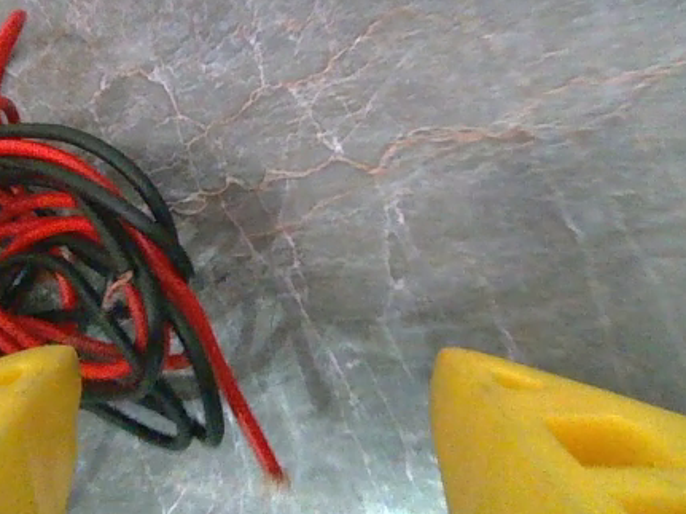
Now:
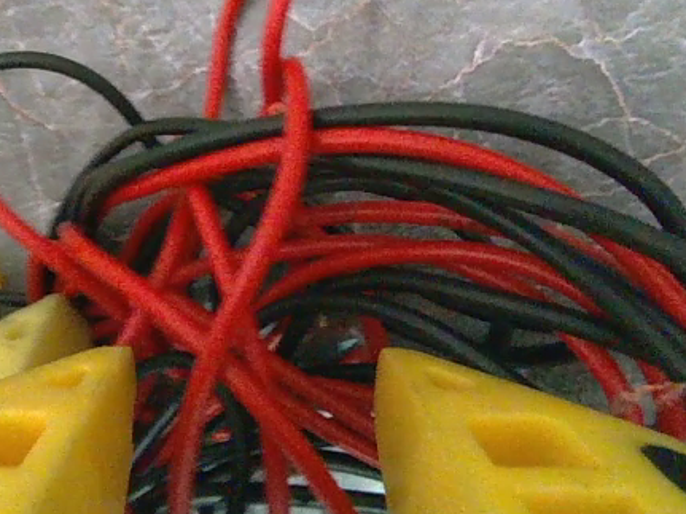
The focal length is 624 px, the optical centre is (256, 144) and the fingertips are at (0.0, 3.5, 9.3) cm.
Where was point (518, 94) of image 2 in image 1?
[123, 107]
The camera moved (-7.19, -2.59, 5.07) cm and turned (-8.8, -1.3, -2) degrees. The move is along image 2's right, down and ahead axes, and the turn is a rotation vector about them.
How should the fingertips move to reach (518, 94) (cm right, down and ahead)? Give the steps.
In image 1: (123, 107)
Lens distortion: small
With the camera's turn undone = (123, 107) rotated by (8.8, 1.3, 2) degrees = (138, 5)
Parallax in x = 138 - 518 = -380 px
Pixels from centre = 138 - 256 = -118 px
Depth = (focal length * move right - pixels from centre * move ahead) / parallax = (624 * (-7.19) - (-118) * 5.07) / (-380) = (-4486.56 - (-598.26)) / (-380) = -3888.3 / (-380) = 10.2 cm
Right of the camera = (x - centre x) * depth / focal length = (518 - 256) * 10.2 / 624 = 4.3 cm
Down from the camera = (y - centre y) * depth / focal length = (94 - 144) * 10.2 / 624 = -0.8 cm
Offset = (right, down, depth) - fingertips = (4.3, -0.8, 10.2) - (0.0, 3.5, 9.3) = (4.3, -4.3, 0.9) cm
Between the fingers? no
